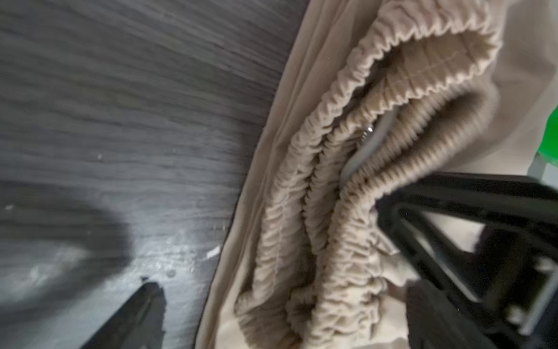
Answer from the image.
Input: Given pixel <267, 30> and pixel <440, 298>, return the one closer to the camera. Reply in plain English.
Output: Pixel <440, 298> is nearer the lens.
Input: Given pixel <229, 213> and pixel <443, 220>, return the one closer to the camera. Reply in plain English.
Output: Pixel <229, 213> is nearer the lens.
Input: Estimate the camera's range to pixel <350, 137>. Roughly is fine. Reply in plain English.
Output: It's roughly 5 inches from the lens.
Input: Find the depth of pixel <381, 119>. Roughly is fine. Reply in plain English.
Output: Its depth is about 5 inches.
Input: Quick one: depth of pixel <393, 149>? Roughly is fine. Reply in plain English.
Output: Depth: 5 inches.
Input: How much distance lies between pixel <229, 213> and pixel <381, 119>, point to point? Roughly is fine. Reply in plain English.
Output: Looks like 3 inches.
